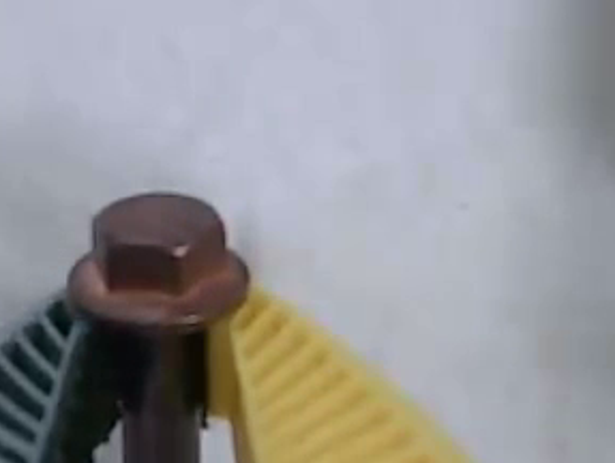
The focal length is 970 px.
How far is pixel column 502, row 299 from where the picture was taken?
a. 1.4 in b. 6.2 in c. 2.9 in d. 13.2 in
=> b
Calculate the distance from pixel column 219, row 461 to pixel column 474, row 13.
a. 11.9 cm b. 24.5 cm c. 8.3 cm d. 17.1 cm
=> c
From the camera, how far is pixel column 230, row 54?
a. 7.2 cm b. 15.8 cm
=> b
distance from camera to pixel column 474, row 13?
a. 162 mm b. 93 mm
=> a
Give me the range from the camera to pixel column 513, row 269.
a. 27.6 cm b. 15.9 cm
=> b
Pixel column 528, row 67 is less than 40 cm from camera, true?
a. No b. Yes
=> b
